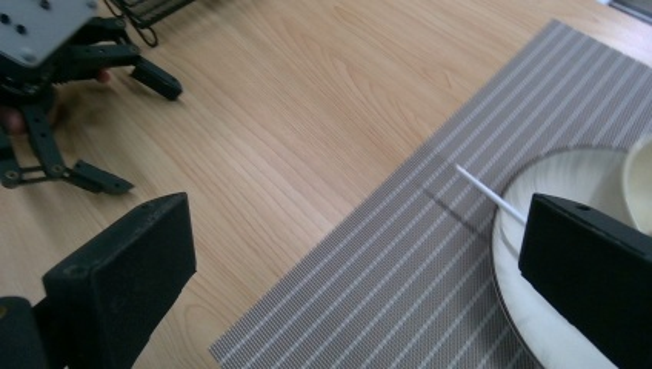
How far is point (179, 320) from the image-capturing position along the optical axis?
0.219m

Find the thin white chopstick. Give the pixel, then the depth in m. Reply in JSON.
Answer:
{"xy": [492, 197], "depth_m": 0.221}

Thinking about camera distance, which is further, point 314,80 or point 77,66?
point 314,80

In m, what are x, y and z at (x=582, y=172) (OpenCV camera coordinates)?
(0.188, -0.008, 0.243)

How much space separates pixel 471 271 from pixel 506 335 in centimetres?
4.4

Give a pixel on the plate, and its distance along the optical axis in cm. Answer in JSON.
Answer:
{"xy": [538, 323], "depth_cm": 20.8}

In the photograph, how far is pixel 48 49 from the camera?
0.216 m

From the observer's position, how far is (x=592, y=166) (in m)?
0.240

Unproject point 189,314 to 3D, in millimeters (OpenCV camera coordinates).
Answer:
(-90, 87, 221)

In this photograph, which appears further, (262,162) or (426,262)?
(262,162)

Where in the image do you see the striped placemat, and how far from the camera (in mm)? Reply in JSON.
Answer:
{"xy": [400, 260], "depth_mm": 236}

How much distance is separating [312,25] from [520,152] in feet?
0.769

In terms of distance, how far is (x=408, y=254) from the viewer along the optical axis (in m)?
0.238

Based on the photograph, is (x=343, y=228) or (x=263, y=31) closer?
(x=343, y=228)

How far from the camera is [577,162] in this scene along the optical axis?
24.0cm

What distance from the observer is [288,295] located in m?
0.226

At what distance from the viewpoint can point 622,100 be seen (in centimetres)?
30.0

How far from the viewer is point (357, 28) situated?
0.345m

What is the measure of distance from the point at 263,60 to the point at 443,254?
0.785 ft

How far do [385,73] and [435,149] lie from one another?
0.093 meters
